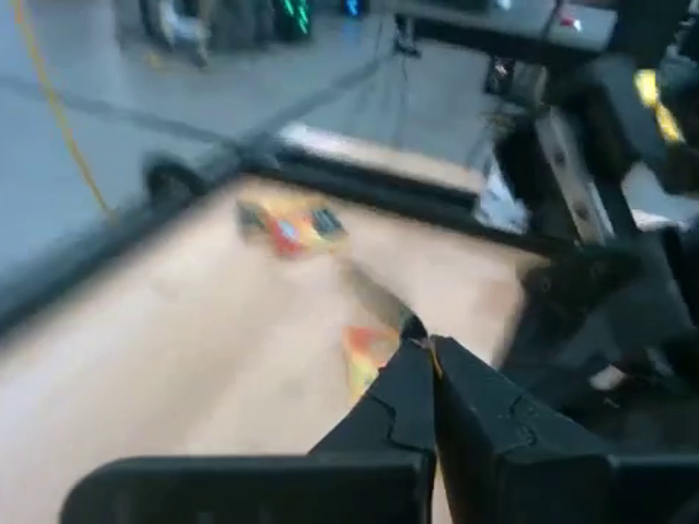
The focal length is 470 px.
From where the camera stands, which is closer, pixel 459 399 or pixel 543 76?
pixel 459 399

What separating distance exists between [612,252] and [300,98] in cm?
355.8

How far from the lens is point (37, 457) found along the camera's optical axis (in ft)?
0.894

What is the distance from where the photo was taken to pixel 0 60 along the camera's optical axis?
133.90 inches

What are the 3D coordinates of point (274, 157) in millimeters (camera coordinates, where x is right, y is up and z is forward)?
(-90, 126, 581)

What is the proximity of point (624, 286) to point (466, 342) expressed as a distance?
0.824 feet

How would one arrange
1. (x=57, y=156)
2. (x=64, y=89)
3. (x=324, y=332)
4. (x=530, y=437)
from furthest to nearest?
1. (x=64, y=89)
2. (x=57, y=156)
3. (x=324, y=332)
4. (x=530, y=437)

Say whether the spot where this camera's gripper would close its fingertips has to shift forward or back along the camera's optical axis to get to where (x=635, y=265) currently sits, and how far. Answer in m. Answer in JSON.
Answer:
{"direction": "forward", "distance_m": 0.023}

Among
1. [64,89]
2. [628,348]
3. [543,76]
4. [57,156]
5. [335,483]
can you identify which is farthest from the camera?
[64,89]

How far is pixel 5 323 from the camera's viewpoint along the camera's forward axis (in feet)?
1.117

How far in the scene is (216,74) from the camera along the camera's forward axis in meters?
3.686

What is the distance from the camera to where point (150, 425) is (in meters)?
0.295

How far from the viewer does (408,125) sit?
10.461ft

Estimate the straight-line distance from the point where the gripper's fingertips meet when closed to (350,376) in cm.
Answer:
23.9

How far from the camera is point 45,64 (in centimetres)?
342.7

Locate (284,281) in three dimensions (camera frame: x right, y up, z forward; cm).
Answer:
(-5.6, -1.7, 42.1)

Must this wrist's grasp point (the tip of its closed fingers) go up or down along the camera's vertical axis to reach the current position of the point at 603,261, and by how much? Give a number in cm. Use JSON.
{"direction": "up", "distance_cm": 2.0}

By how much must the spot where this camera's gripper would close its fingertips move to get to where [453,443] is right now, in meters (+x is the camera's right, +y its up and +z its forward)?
(0.001, -0.011, -0.028)

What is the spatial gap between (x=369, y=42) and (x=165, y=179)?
498.2 centimetres

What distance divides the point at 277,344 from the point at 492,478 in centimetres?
31.0

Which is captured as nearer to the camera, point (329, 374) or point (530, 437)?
point (530, 437)

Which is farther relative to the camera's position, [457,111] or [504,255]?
[457,111]

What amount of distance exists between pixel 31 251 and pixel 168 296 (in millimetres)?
1702

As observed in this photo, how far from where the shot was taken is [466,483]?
7.3 cm

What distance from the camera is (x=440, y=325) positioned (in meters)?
0.391

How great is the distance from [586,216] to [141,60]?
170.02 inches

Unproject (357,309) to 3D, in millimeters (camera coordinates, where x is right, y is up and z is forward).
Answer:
(7, -40, 398)
